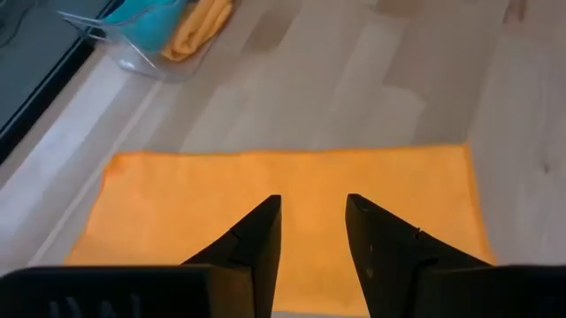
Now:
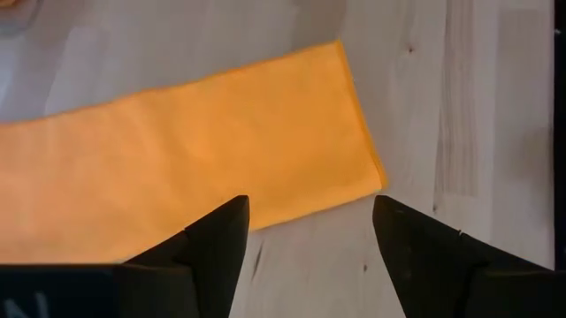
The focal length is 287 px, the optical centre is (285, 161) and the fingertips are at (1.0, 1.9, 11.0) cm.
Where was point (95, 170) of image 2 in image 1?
[210, 211]
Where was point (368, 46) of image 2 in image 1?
[497, 156]
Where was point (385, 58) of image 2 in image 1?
[514, 172]
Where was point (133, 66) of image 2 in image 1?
[262, 127]
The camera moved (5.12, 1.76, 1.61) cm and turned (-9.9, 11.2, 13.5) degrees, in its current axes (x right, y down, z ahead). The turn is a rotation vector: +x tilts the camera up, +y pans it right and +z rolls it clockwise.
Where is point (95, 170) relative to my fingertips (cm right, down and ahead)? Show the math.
In image 1: (210, 211)
Lens distortion: small
Without the rotation = (210, 211) rotated by (9.9, -11.2, -13.5) degrees = (158, 187)
Disparity in x = 158 - 95 = 63 px
Pixels from centre = 158 - 285 = -127 px
Depth = (focal length * move right - pixels from centre * move ahead) / disparity = (287 * 5.12 - (-127) * 1.61) / 63 = (1469.44 - (-204.47)) / 63 = 1673.91 / 63 = 26.6 cm
Right of the camera ≈ -17.8 cm
Down from the camera ≈ 0.9 cm
From the fingertips = (right, down, depth) - fingertips = (-17.8, 0.9, 26.6) - (1.0, 1.9, 11.0) = (-18.8, -1.0, 15.6) cm
Would the fingertips close on that exact spot? no
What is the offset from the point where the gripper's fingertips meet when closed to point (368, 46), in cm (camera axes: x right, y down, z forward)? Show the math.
In image 1: (497, 156)
Lens distortion: small
Without the rotation = (497, 156) rotated by (9.9, -11.2, -13.5) degrees = (414, 70)
Disparity in x = 414 - 368 = 46 px
Pixels from centre = 414 - 285 = 129 px
Depth = (focal length * move right - pixels from centre * move ahead) / disparity = (287 * 5.12 - 129 * 1.61) / 46 = (1469.44 - 207.69) / 46 = 1261.75 / 46 = 27.4 cm
Right of the camera = (x - centre x) * depth / focal length = (368 - 285) * 27.4 / 287 = 7.9 cm
Down from the camera = (y - centre y) * depth / focal length = (46 - 161) * 27.4 / 287 = -11.0 cm
From the fingertips = (right, down, depth) - fingertips = (7.9, -11.0, 27.4) - (1.0, 1.9, 11.0) = (6.9, -12.9, 16.4) cm
Would the fingertips close on that exact spot? no
